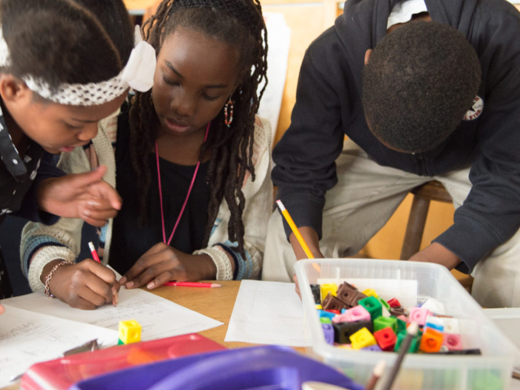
Q: Is the white crochet headband located more distant from the camera compared to the clear plastic bin?
A: yes
Q: How far back from the surface at 425,57 is the surface at 208,7 along the optical axis? No need to be exact. Spell it out.
A: eighteen centimetres
Q: At what distance from the camera does the surface at 177,182 appear? No need to be exact. Spell it out.
A: one hundred fifty centimetres
Q: What distance separates the white crochet headband at 94,90 from the clear plastic bin at 425,376? No need to be exact. Spell it out.
A: forty-seven centimetres
Q: Depth of the surface at 320,137 from the viewer? No need to be exact. Spell it out.
A: one hundred forty-nine centimetres
